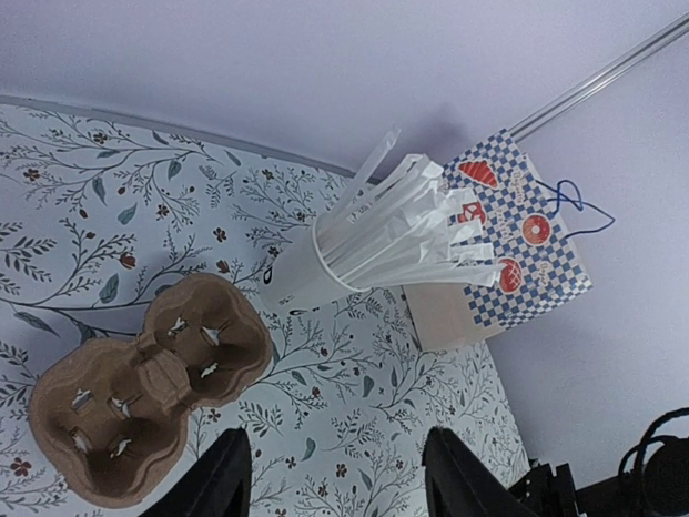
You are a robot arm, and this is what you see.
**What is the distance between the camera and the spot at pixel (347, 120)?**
I'd say 57.4cm.

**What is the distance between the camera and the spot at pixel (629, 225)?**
Roughly 65.0cm.

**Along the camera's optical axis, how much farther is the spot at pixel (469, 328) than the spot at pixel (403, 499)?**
I'd say 13.7cm.

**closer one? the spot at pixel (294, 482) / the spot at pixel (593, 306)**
The spot at pixel (294, 482) is the nearer one.

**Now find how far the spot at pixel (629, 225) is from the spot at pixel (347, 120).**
I get 62.8cm.

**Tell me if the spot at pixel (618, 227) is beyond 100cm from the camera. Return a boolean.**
false

